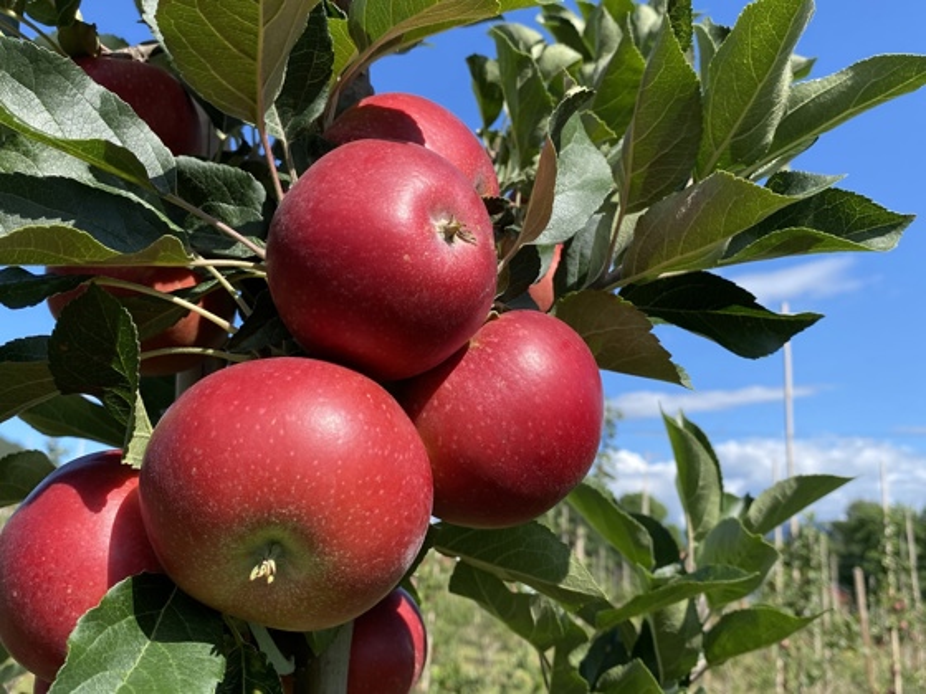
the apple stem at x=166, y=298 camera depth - 439 millimeters
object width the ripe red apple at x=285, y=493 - 78 millimeters
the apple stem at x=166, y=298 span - 44 millimeters
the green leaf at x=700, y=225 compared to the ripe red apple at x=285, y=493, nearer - the ripe red apple
